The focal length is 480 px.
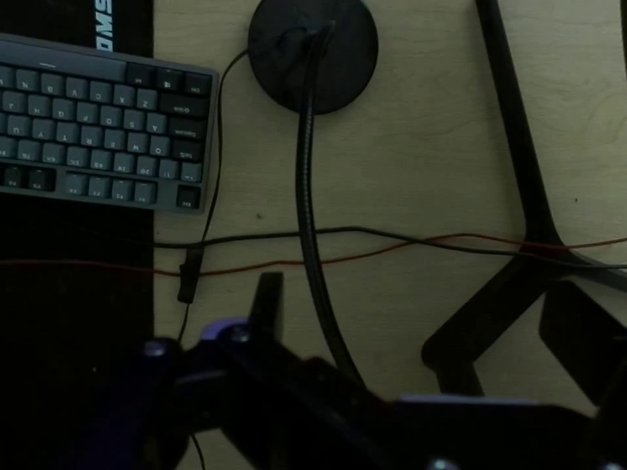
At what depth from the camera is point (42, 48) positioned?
0.41m

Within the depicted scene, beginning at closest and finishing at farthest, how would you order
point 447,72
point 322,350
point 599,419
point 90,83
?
point 599,419, point 90,83, point 447,72, point 322,350

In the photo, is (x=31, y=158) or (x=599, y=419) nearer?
(x=599, y=419)

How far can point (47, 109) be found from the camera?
415mm

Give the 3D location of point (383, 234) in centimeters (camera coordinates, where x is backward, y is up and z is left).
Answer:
(-52.2, 0.0, -7.6)

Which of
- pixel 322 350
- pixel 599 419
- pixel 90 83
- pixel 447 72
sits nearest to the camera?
pixel 599 419

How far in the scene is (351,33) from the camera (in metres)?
0.43

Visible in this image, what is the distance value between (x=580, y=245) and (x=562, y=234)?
0.03 meters

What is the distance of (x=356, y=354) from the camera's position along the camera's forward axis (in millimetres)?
561

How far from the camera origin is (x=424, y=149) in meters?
0.50

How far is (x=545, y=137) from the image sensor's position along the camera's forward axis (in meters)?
0.52

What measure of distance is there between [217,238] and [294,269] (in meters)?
0.09

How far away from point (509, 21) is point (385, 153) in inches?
7.10

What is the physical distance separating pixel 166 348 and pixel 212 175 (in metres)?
0.38

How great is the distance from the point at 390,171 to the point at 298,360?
423 mm

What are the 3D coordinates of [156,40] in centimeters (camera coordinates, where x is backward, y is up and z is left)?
(-43.9, 17.6, 14.1)

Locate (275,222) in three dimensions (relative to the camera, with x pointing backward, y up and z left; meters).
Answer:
(-0.498, 0.012, 0.039)

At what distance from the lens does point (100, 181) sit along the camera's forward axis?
0.43 meters

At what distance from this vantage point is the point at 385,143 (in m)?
0.49

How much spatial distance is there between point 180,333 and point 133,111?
0.23m

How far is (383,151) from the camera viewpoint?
19.49 inches

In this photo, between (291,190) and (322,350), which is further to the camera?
(322,350)

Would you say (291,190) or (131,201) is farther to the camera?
(291,190)
